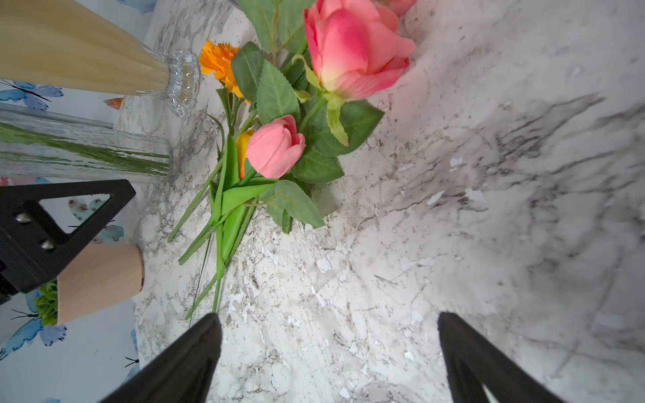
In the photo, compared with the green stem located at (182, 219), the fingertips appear lower.
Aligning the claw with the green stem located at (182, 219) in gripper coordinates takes 9 inches to the left and 4 inches down.
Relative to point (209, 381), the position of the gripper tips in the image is higher.
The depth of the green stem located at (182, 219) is 14 inches.
